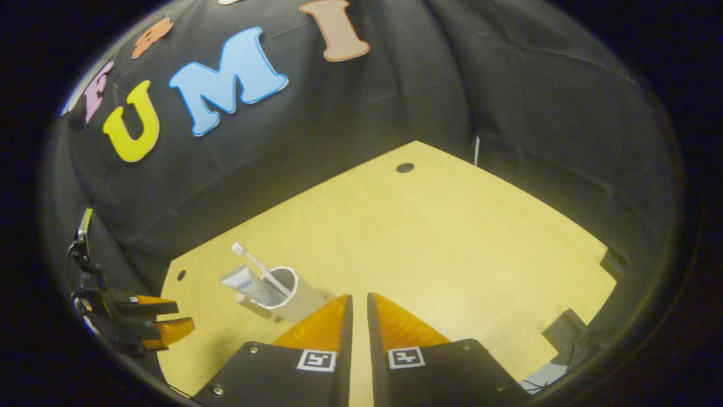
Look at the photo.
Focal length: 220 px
**Question:** quick check: the surface at column 192, row 247 or the surface at column 438, row 270 closer to cam?
**Answer:** surface at column 438, row 270

**Question:** Please determine how far apart the surface at column 349, row 217 and the surface at column 486, row 167 are. (Unit: millimetres) Leave out the unit.
**Answer:** 667

**Question:** The surface at column 387, row 48 — depth? (Unit: millimetres) Leave out the unit.
**Answer:** 525

**Question:** Tell me the distance from the viewpoint to the surface at column 486, row 167. (Unit: millimetres) Leave out the unit.
**Answer:** 795

**Question:** Depth to the surface at column 349, row 217, please. (Unit: millimetres) Leave out the unit.
**Answer:** 531

**Question:** does the surface at column 214, row 84 exceed 210 mm in distance from the camera
**Answer:** Yes

**Question:** distance camera the surface at column 493, row 226
(Unit: millimetres) Leave out the unit.
**Answer:** 360

**Question:** Give an estimate of the distance between the surface at column 438, row 270 and the surface at column 493, row 226. (Unit: millimetres) Leave out the unit.
**Answer:** 157

